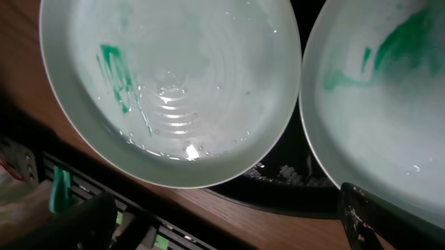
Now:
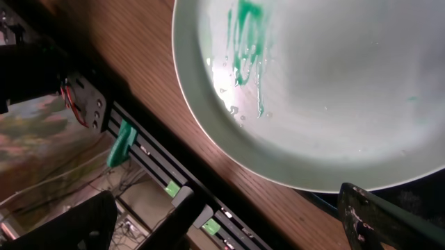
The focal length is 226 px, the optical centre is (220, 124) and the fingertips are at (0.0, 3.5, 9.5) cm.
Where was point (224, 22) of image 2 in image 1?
[96, 65]
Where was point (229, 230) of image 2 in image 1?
[176, 242]
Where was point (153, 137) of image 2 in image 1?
[88, 176]
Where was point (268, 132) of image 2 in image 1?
[163, 146]
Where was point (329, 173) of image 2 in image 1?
[218, 167]
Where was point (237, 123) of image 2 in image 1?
[139, 146]
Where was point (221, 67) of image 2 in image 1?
[107, 101]
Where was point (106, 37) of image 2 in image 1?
[20, 95]
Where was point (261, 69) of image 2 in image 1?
[137, 96]
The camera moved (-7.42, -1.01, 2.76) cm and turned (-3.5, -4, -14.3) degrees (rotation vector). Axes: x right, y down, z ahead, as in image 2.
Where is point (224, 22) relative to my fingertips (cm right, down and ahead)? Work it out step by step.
In image 1: (96, 65)
Lens distortion: small
Without the rotation = (96, 65) rotated by (3.5, 4, 14.3) degrees = (133, 26)
Shift in x = 133 - 224 = -91 px
Pixels from centre = 133 - 220 = -87 px
Depth = (focal length × move right - pixels from centre × move ahead) / shift = (226 × (-7.42) - (-87) × 2.76) / (-91) = (-1676.92 - (-240.12)) / (-91) = -1436.8 / (-91) = 15.8 cm
Right of the camera = (x - centre x) × depth / focal length = (224 - 220) × 15.8 / 226 = 0.3 cm
Down from the camera = (y - centre y) × depth / focal length = (22 - 124) × 15.8 / 226 = -7.1 cm
From the fingertips = (right, down, depth) - fingertips = (0.3, -7.1, 15.8) - (0.0, 3.5, 9.5) = (0.3, -10.6, 6.3) cm
Is that point where the fingertips would close? no
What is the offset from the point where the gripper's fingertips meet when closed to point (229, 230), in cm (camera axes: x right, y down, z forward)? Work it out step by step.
In image 1: (176, 242)
Lens distortion: small
Without the rotation = (176, 242) rotated by (3.5, 4, 14.3) degrees = (168, 212)
Shift in x = 168 - 229 = -61 px
Pixels from centre = 168 - 220 = -52 px
Depth = (focal length × move right - pixels from centre × move ahead) / shift = (226 × (-7.42) - (-52) × 2.76) / (-61) = (-1676.92 - (-143.52)) / (-61) = -1533.4 / (-61) = 25.1 cm
Right of the camera ≈ 1.0 cm
Down from the camera ≈ 12.0 cm
From the fingertips = (right, down, depth) - fingertips = (1.0, 12.0, 25.1) - (0.0, 3.5, 9.5) = (1.0, 8.5, 15.6) cm
Is that point where the fingertips would close? no
